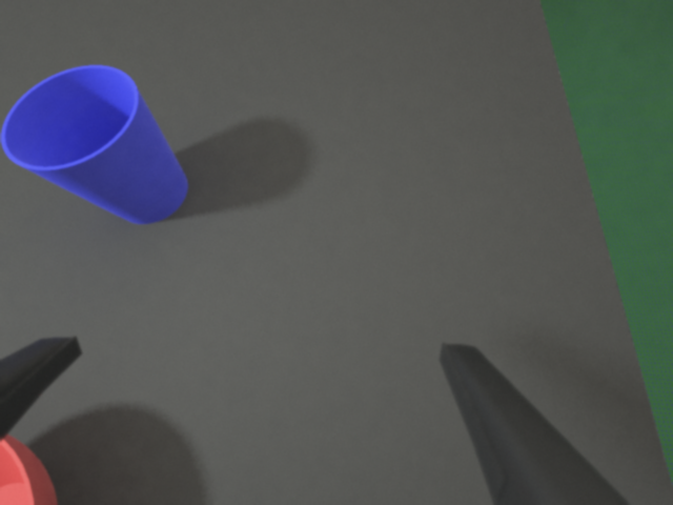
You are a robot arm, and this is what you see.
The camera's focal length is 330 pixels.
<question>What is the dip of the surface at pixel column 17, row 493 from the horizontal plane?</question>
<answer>approx. 0 degrees</answer>
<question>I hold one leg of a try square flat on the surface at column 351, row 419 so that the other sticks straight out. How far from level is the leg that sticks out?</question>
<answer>approx. 90 degrees</answer>
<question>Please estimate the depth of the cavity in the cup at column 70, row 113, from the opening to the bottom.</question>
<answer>approx. 66 millimetres</answer>
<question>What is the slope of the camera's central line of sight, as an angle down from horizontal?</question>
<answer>approx. 67 degrees</answer>
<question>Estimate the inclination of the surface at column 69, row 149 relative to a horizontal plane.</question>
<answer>approx. 83 degrees</answer>
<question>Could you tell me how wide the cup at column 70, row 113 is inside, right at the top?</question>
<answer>approx. 63 millimetres</answer>
